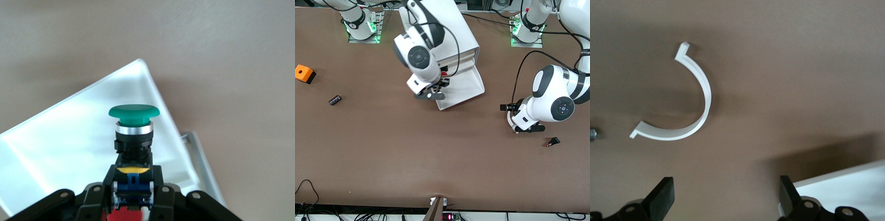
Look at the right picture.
The side-to-side move that centers the gripper on the white curved plastic strip at (707, 94) is 4.1 centimeters left.
In tool coordinates, the vertical delta from the gripper's pointing axis to the white curved plastic strip at (707, 94) is 8.0 centimeters up.
